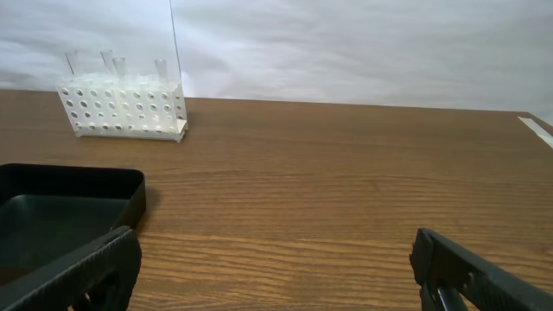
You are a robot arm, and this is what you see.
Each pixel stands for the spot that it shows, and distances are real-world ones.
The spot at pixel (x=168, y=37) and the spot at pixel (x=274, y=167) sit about 35 centimetres from each other.
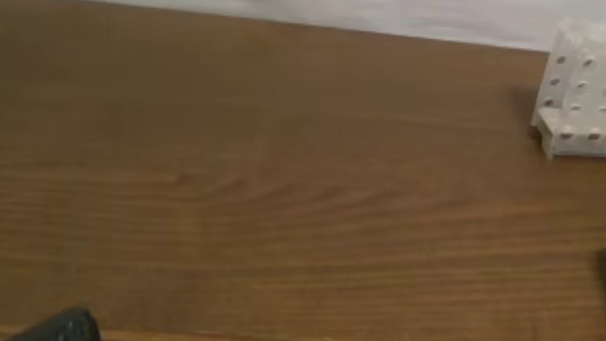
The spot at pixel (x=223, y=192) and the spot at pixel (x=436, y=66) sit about 26 centimetres from each other.
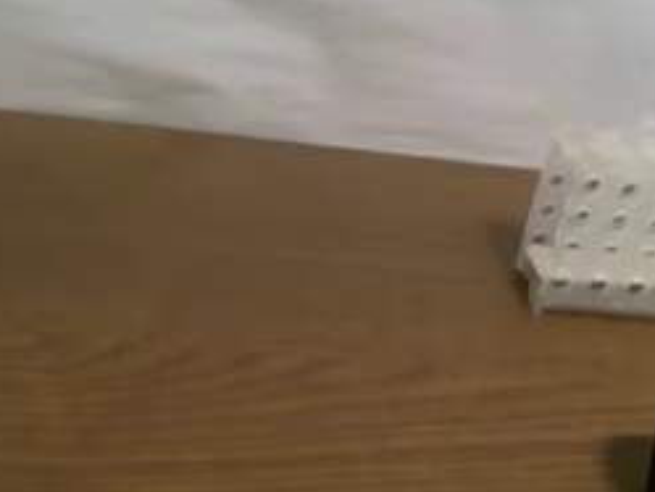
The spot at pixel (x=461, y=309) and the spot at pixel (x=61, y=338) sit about 21 centimetres from each other.
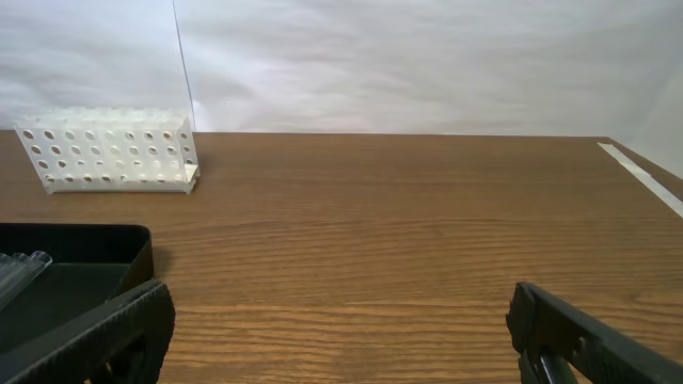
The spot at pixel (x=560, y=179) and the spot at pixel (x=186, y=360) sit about 54 centimetres from each other.
